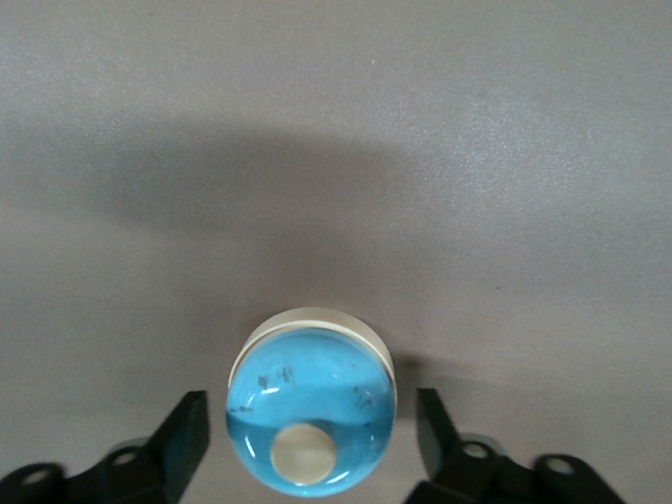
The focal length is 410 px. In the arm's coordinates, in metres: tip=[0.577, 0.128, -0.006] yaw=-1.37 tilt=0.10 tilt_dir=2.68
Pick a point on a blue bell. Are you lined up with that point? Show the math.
Blue bell: at (311, 421)
Where the gripper would land: (311, 401)
Error right in the image ≈ 0.004 m
Error up in the image ≈ 0.016 m, ignoring height (the point only appears below the landing spot because of the viewpoint)
Image right, in the arm's axes = (cos(yaw), sin(yaw)) = (cos(-1.37), sin(-1.37)) = (0.199, -0.980)
Image up, in the arm's axes = (-sin(yaw), cos(yaw)) = (0.980, 0.199)
Move = error right × image right + error up × image up = 0.004 × (0.199, -0.980) + 0.016 × (0.980, 0.199) = (0.016, -0.001) m
New position = tip + move = (0.577, 0.128) + (0.016, -0.001) = (0.593, 0.127) m
Distance to move = √(0.016² + (-0.001)²) = 0.016 m
Lined up (within 0.02 m)? 0.016 < 0.02, so yes
